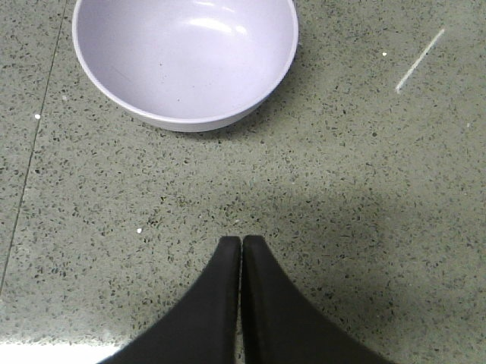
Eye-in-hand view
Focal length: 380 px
how far is the bowl off the gripper line vertically in the hand cam
Give it in centimetres. Digits only. Count up as positive.
Answer:
4.4
Suppose you drive the end effector forward by 30 cm. Would you still come up short of the bowl? Answer yes or no.
Answer:
No
In order to align with the bowl, should the arm translate left or right?
Answer:
left
